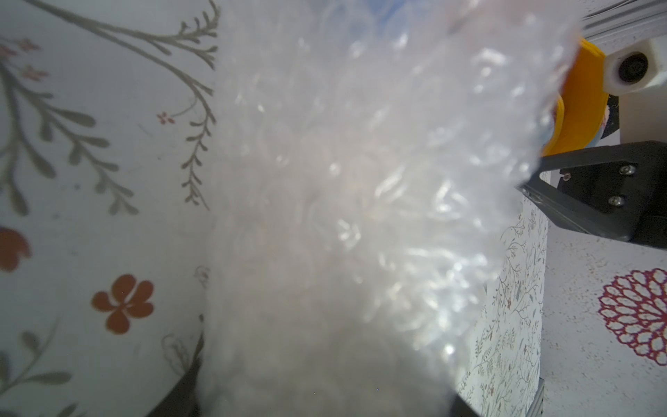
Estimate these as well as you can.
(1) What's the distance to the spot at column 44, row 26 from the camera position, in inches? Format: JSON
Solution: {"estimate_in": 2.4}
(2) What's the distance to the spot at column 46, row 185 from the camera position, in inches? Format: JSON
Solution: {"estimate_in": 2.5}
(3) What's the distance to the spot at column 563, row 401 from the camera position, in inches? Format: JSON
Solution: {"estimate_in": 21.4}
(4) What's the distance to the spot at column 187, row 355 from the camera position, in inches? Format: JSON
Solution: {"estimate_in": 3.4}
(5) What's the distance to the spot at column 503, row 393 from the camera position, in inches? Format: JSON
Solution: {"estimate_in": 14.5}
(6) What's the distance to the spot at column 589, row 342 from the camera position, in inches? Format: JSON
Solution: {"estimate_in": 20.1}
